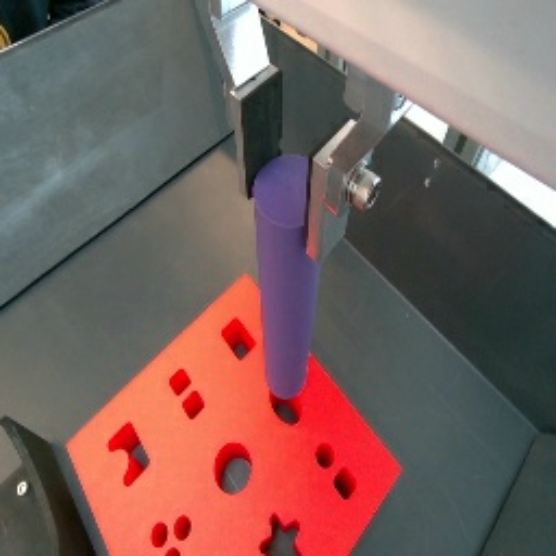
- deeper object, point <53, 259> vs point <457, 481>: point <53, 259>
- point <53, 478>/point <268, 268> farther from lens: point <53, 478>
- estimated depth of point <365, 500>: 12in
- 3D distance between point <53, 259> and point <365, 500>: 18in
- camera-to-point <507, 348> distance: 14in
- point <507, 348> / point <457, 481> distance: 5in
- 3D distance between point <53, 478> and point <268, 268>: 12in
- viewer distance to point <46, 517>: 11in
